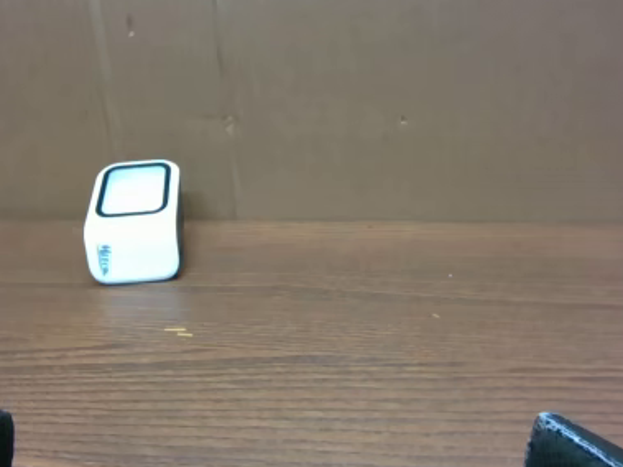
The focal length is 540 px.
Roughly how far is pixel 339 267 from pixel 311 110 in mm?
182

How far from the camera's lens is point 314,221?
2.113 ft

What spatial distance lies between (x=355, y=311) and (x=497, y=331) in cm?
11.3

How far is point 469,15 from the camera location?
0.545 meters

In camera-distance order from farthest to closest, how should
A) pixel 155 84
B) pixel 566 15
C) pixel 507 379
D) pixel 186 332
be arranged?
1. pixel 155 84
2. pixel 566 15
3. pixel 186 332
4. pixel 507 379

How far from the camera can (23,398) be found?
0.368m

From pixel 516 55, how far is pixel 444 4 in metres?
0.089

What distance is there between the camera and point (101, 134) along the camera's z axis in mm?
635

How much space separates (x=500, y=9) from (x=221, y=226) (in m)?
0.375

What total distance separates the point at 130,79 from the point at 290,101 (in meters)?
0.187

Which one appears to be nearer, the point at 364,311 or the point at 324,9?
the point at 364,311

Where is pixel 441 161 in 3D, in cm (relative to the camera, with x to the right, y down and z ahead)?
(14.2, -7.9, 60.6)

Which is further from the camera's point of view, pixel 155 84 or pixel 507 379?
pixel 155 84

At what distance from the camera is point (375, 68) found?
1.880ft

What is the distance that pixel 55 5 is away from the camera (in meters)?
0.579

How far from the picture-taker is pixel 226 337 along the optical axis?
432 millimetres

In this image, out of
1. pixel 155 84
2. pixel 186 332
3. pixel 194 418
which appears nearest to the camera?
pixel 194 418

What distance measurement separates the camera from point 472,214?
62.5 cm

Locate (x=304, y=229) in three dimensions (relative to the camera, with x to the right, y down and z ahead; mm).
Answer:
(-9, -4, 625)

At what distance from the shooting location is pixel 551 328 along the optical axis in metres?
0.437

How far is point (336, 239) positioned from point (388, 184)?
9.0 cm

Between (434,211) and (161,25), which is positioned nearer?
(161,25)

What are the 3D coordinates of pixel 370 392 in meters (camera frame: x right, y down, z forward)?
(0.040, 0.110, 0.373)
